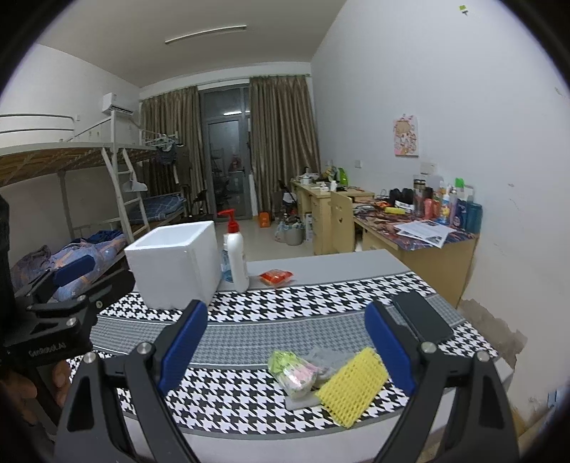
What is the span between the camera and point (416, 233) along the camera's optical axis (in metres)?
0.82

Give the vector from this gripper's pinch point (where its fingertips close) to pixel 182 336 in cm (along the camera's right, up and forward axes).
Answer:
(-4.6, -0.5, -4.7)

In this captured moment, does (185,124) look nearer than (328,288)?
No

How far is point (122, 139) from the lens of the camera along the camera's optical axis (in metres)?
2.63

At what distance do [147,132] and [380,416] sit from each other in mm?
4616

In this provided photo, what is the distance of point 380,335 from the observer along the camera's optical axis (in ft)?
0.30

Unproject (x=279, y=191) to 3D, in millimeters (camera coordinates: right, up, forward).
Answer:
(-92, 831, 3478)

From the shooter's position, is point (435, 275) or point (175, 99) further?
point (175, 99)

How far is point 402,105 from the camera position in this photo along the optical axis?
1.20 m

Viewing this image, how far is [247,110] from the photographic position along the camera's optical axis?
344.1cm

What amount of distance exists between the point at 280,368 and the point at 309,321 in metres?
0.15

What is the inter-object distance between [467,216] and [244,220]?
3652 mm

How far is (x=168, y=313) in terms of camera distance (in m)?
0.43

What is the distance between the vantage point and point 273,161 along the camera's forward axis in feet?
11.97

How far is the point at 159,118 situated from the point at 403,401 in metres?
4.60

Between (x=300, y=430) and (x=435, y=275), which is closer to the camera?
(x=300, y=430)

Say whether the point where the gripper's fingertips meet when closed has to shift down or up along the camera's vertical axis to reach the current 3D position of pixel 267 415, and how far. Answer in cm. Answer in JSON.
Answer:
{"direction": "down", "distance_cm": 19.0}

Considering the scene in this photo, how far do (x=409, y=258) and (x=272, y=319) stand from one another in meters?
0.58

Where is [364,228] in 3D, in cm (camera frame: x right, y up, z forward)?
(39.1, 7.0, 102.2)

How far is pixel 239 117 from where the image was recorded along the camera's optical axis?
11.437ft

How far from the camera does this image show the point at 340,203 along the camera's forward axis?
4.127ft

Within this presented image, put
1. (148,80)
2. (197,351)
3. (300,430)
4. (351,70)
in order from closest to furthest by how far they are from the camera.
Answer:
1. (300,430)
2. (197,351)
3. (351,70)
4. (148,80)

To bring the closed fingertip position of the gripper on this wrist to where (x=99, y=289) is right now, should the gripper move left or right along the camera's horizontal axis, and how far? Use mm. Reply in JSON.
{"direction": "left", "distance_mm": 122}

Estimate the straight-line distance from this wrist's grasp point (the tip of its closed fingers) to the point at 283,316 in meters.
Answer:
0.32

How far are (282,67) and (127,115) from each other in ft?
9.64

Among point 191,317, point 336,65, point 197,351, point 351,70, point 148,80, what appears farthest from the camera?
point 148,80

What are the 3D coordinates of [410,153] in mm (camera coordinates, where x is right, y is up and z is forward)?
(891, 635, 1279)
